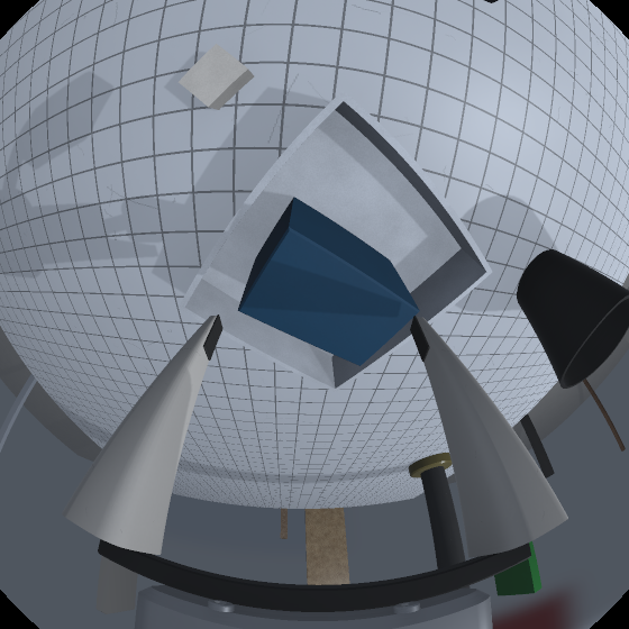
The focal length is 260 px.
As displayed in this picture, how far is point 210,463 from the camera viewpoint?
381 millimetres

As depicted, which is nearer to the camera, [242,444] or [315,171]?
[315,171]

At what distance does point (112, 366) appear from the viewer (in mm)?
218

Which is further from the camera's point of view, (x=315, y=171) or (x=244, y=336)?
(x=244, y=336)

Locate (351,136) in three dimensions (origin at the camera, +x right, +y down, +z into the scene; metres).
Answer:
(0.019, -0.091, 0.110)

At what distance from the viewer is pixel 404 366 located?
0.225 meters

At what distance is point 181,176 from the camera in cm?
11.9

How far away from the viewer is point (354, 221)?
140 millimetres

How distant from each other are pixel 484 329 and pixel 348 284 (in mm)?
174

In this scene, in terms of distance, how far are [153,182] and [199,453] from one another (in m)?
0.392

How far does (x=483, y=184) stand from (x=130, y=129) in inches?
8.47

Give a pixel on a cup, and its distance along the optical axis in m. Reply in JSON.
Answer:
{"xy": [573, 313], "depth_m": 0.108}

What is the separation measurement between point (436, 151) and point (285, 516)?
2587 mm

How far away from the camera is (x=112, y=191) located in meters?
0.117

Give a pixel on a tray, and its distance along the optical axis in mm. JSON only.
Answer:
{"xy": [362, 208], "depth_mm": 135}

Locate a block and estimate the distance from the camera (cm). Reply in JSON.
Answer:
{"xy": [326, 286], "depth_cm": 10.3}

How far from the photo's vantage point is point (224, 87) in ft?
0.263

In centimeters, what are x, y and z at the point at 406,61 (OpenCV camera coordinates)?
(4.8, -13.2, 8.3)

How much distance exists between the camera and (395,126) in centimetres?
10.8
